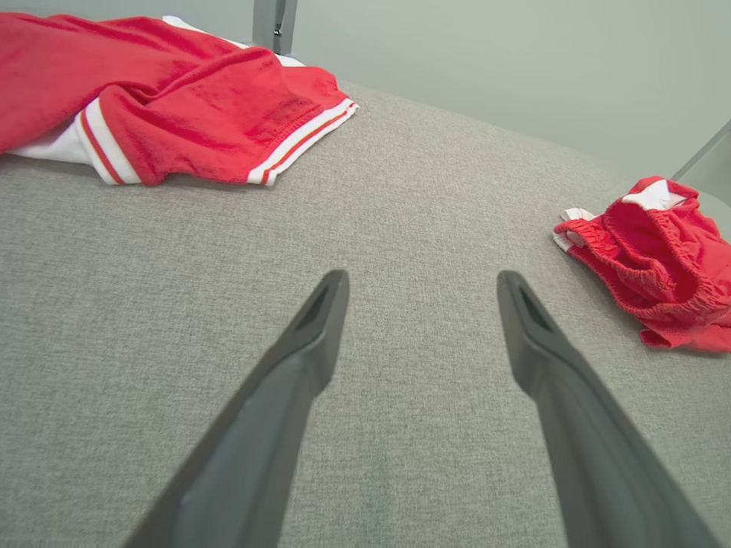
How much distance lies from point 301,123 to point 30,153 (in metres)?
0.15

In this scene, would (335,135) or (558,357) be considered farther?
(335,135)

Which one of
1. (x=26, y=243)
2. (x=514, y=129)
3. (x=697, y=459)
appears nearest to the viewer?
(x=26, y=243)

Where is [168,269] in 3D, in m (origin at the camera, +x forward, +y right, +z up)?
(0.197, -0.097, 0.003)

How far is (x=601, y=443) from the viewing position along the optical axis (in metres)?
0.06

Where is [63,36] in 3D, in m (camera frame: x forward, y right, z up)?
(0.238, -0.188, 0.148)

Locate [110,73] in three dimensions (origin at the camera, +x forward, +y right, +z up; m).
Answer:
(0.216, -0.142, 0.113)

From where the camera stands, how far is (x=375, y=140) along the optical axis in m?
0.31

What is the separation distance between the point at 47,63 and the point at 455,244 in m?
0.27

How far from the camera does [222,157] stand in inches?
8.93

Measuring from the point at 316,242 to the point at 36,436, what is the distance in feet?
0.48

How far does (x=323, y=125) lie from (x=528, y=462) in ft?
0.87

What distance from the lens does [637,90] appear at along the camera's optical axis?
647mm

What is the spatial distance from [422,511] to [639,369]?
179 mm

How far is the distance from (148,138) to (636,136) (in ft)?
2.94

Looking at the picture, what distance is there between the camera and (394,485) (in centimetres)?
17.0

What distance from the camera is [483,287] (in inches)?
9.33

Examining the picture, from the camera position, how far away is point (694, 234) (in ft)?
0.82

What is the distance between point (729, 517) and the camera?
204 mm

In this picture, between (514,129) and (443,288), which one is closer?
(443,288)

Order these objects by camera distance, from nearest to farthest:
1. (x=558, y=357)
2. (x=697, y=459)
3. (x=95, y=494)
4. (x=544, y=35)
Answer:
1. (x=558, y=357)
2. (x=95, y=494)
3. (x=697, y=459)
4. (x=544, y=35)

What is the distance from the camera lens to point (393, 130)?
332 millimetres

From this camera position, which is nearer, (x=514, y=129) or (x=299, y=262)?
(x=299, y=262)
